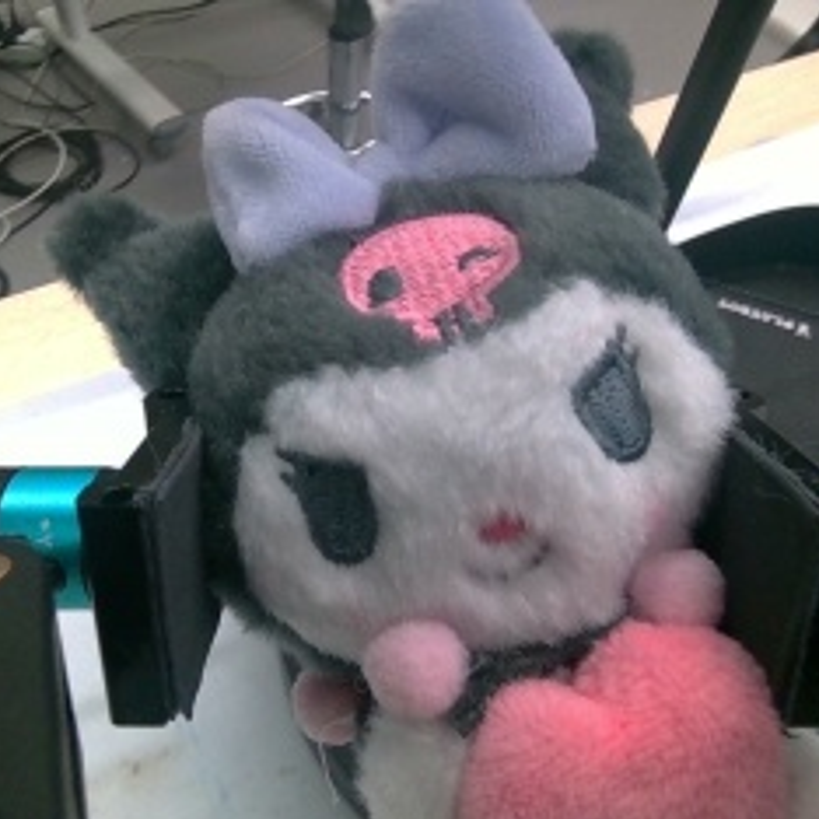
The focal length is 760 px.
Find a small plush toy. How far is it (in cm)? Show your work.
Location: (425, 323)
Edges: (228, 597), (721, 356)
Span in pixels = √((721 − 228)² + (597 − 356)²) = 549 px
Actual span ≈ 6.5 cm
Depth = focal length × actual span ÷ span in pixels = 760 × 6.5 ÷ 549 = 9.0 cm
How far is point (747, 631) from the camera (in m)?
0.081
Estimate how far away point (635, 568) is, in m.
0.085
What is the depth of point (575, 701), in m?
0.074
